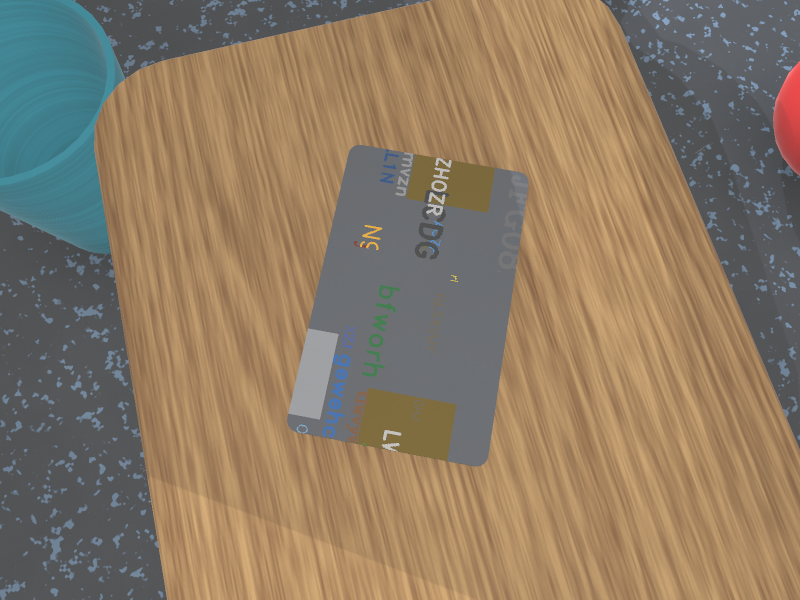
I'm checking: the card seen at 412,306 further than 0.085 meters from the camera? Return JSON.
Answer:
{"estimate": true}
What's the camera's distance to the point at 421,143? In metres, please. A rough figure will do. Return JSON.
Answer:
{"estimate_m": 0.20}
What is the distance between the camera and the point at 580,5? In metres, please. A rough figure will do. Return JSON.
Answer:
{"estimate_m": 0.22}
